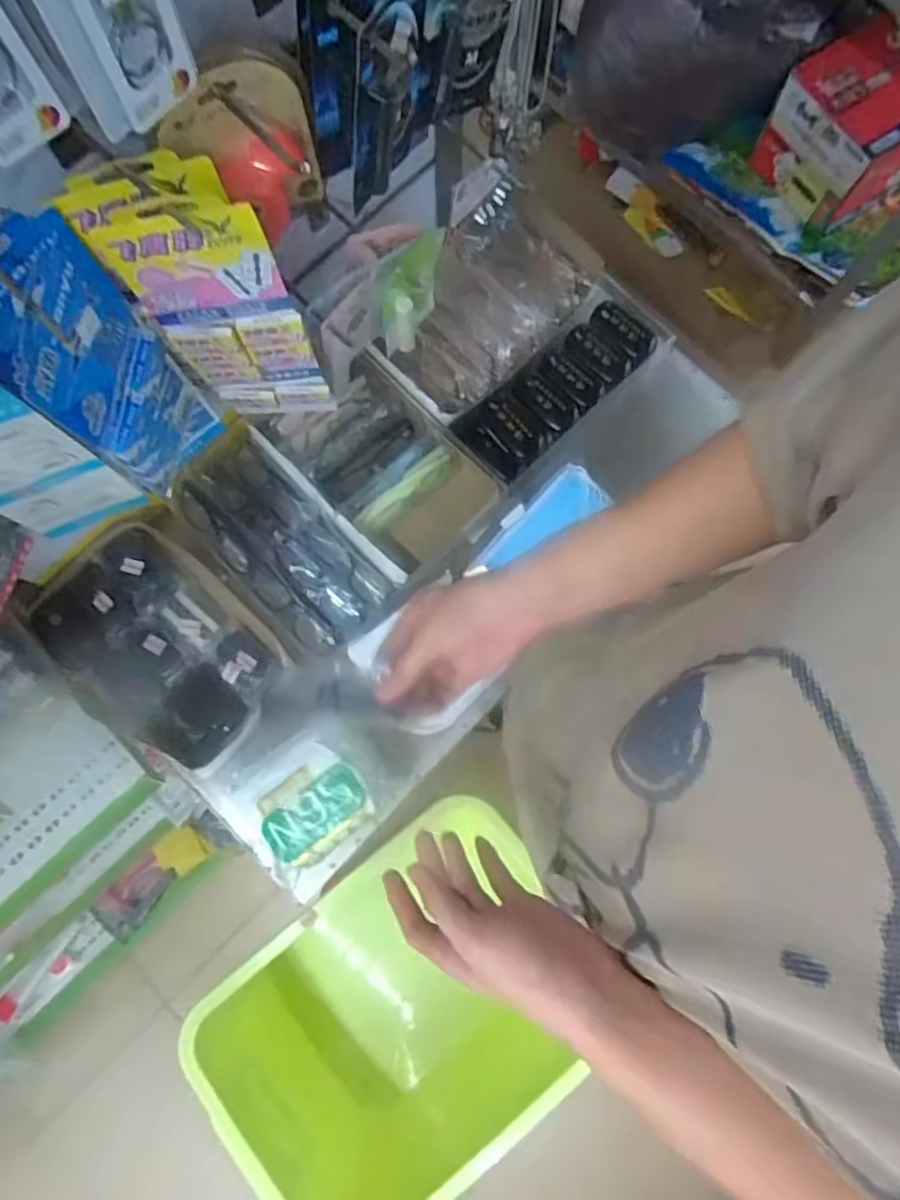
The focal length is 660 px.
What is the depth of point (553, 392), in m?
0.749
